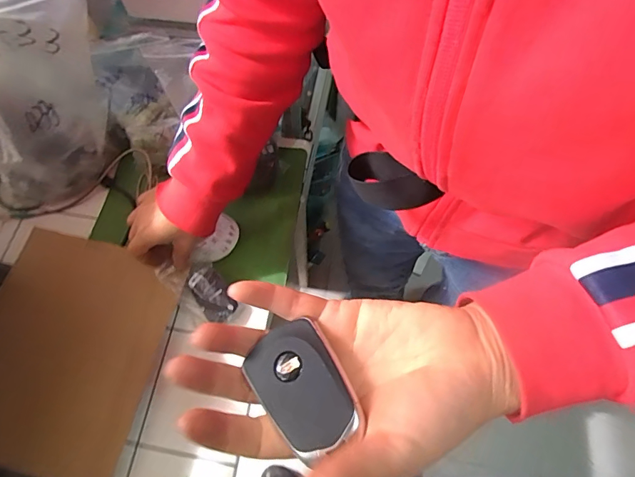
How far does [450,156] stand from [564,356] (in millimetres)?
105

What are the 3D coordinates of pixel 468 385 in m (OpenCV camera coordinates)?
(0.064, 0.062, 0.181)

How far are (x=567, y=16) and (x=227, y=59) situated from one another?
26.7 centimetres

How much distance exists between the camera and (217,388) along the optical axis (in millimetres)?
198

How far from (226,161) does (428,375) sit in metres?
0.269

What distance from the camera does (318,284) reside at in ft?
4.018

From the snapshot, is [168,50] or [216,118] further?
[168,50]

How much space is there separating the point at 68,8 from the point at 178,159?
16.5 cm

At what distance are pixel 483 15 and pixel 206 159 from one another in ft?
0.900

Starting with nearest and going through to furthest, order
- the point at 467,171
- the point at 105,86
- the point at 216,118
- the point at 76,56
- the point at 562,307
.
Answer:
the point at 562,307, the point at 467,171, the point at 216,118, the point at 76,56, the point at 105,86

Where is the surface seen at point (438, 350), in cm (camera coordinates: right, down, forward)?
(5.5, 5.1, 19.3)

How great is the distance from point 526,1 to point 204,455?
1.446 feet

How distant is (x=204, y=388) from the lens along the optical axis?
19.4 centimetres

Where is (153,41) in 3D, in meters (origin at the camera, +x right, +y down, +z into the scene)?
(-0.172, -0.206, 0.426)

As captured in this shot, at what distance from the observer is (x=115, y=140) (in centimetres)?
51.7

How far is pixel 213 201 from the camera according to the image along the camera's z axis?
403mm

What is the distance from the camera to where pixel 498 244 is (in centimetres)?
35.9

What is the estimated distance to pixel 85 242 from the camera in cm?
49.6

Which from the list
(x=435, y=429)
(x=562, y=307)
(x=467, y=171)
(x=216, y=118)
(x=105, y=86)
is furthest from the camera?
(x=105, y=86)

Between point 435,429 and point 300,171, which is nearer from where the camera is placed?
point 435,429

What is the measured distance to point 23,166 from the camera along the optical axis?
454mm

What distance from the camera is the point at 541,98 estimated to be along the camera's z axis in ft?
0.530

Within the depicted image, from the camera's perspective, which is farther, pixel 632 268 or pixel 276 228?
pixel 276 228
